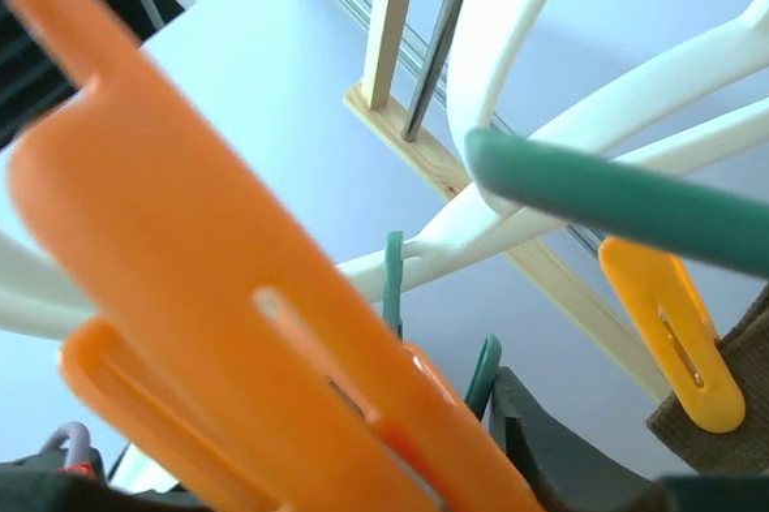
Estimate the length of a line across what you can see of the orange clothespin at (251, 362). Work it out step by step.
True size ~ 2.6 cm
Opposite edges: (151, 455), (343, 279)
Size in pixels = sqrt((343 - 151)**2 + (455 - 279)**2) = 260 px
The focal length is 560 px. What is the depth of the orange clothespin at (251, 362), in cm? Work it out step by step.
Depth = focal length * true size / size in pixels = 560 * 2.6 / 260 = 5.6 cm
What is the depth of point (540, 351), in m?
0.749
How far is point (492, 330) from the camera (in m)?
0.741
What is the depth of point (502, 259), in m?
0.759
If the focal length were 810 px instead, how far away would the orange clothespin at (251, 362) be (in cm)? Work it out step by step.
Depth = focal length * true size / size in pixels = 810 * 2.6 / 260 = 8.1 cm
